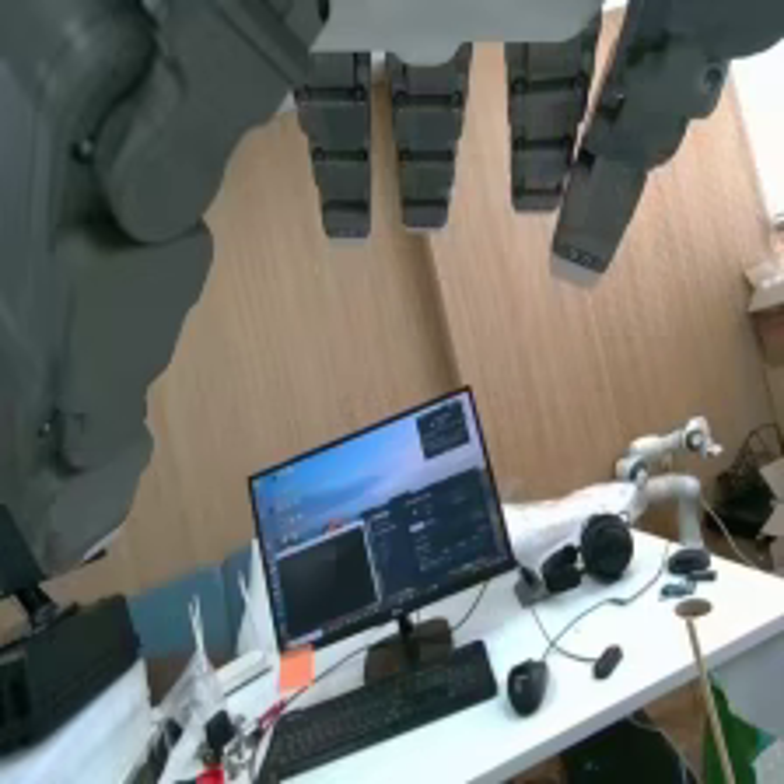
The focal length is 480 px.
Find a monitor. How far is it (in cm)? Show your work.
Pixel: (383, 523)
Endpoints: (264, 570), (490, 477)
Size in pixels = sqrt((490 - 264)^2 + (570 - 477)^2) = 244 px
Actual size ≈ 53.1 cm
Depth = focal length * actual size / size in pixels = 480 * 53.1 / 244 = 104.5 cm
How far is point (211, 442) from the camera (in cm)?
272.2
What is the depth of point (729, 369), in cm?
294.7
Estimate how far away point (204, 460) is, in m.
2.710
